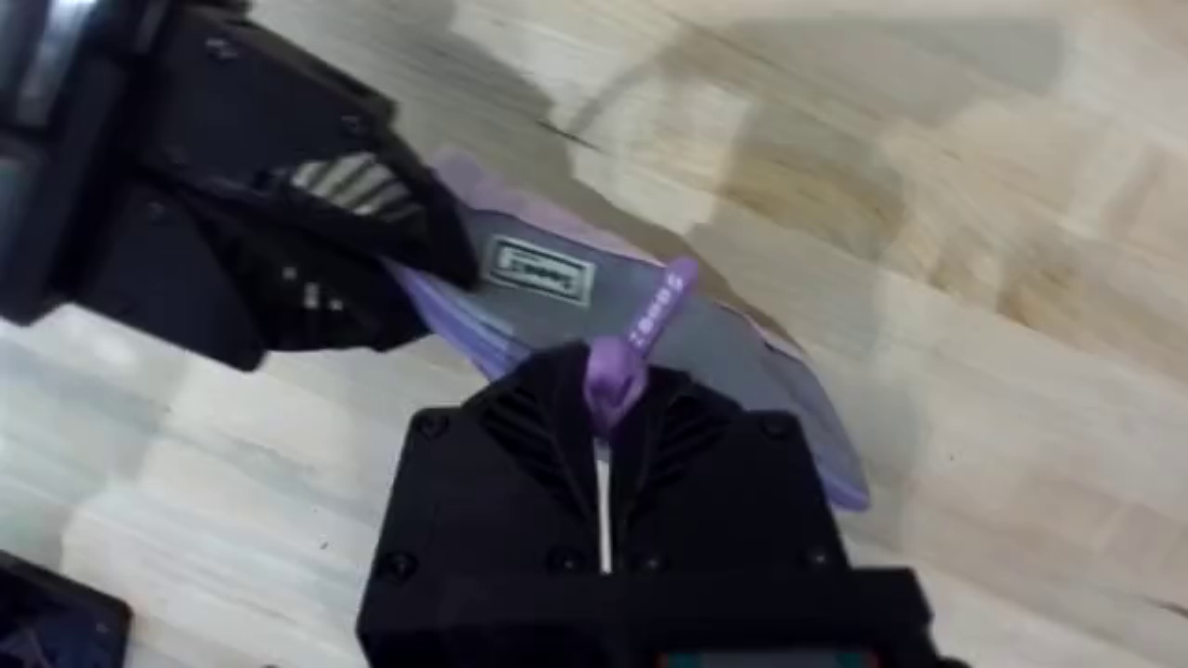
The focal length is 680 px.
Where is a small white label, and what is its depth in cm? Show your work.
Location: (529, 268)
Edge pixels: (487, 256), (592, 283)
Apparent size = √((592 - 487)² + (283 - 256)²) = 108 px
Actual size ≈ 3.7 cm
Depth = focal length · actual size / apparent size = 680 · 3.7 / 108 = 23.3 cm
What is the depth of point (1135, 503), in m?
0.34
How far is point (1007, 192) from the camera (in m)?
0.30
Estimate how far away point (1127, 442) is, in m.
0.33
